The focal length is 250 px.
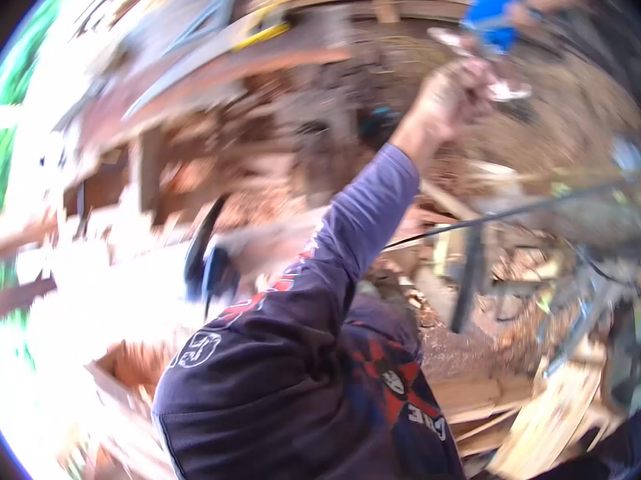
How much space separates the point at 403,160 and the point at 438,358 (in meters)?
1.633

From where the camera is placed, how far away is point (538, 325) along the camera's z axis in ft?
4.186

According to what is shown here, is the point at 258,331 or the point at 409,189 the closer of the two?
the point at 258,331

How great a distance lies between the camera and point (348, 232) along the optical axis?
31.5 cm

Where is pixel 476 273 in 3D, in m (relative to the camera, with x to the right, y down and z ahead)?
(0.310, 0.067, 0.416)

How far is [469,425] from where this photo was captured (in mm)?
1040

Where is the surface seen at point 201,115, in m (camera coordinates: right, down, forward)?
(-0.694, -0.716, 1.165)

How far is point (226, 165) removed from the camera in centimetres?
121.1

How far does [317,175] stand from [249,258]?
0.438m

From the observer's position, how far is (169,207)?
1354 millimetres

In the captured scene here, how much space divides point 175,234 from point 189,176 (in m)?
0.674

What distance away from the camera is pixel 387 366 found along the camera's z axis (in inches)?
13.62

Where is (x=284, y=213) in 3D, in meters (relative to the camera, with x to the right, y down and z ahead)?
(-0.208, -0.154, 1.421)

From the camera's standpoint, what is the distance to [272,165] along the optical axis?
1107 millimetres

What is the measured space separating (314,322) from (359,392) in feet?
0.275

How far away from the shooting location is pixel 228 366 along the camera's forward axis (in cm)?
14.4

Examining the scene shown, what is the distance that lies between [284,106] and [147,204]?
79.9 cm

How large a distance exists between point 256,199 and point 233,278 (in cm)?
80.8

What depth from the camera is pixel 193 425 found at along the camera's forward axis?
10.4cm
